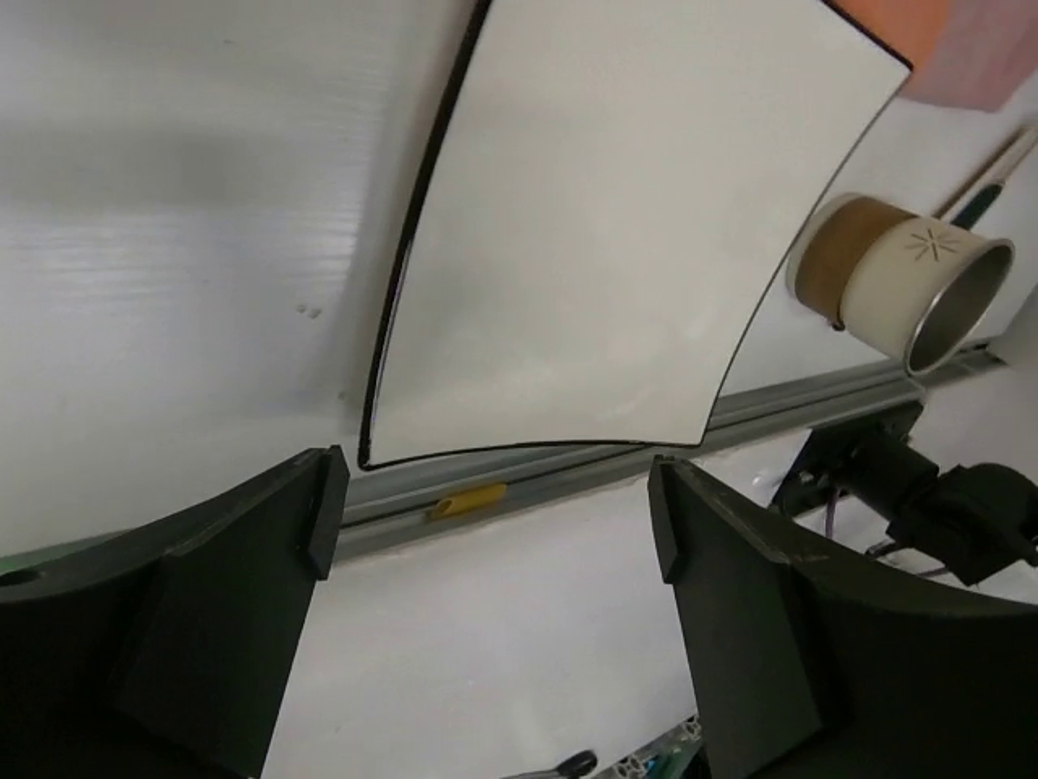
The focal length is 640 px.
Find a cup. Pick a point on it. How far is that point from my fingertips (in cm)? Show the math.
Where the fingertips would meet: pixel (493, 466), depth ≈ 14.9 cm
Cup: pixel (899, 276), depth ≈ 31.3 cm
Ahead = object depth − fingertip depth = 31.3 − 14.9 = 16.4 cm
Right of the fingertips ≈ 19.4 cm
Down from the fingertips ≈ -7.5 cm
Total distance = √(ahead² + right² + down²) = √(16.4² + 19.4² + (-7.5)²) = 26.5 cm
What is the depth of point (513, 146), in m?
0.224
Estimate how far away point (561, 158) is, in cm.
23.9
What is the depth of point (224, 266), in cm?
19.6
